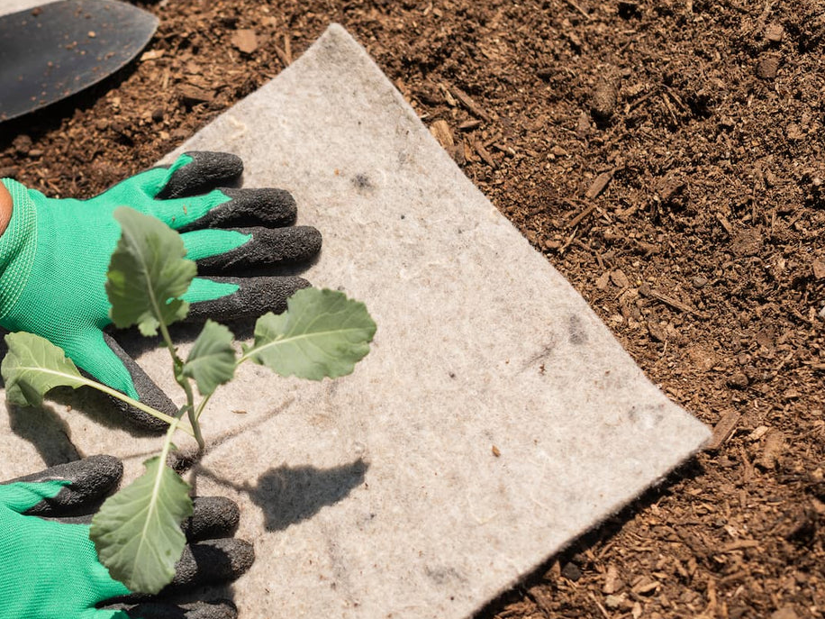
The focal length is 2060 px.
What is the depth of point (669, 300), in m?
1.176
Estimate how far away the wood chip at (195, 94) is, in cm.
125.6
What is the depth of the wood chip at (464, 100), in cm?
122.2
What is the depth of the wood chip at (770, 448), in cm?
114.6
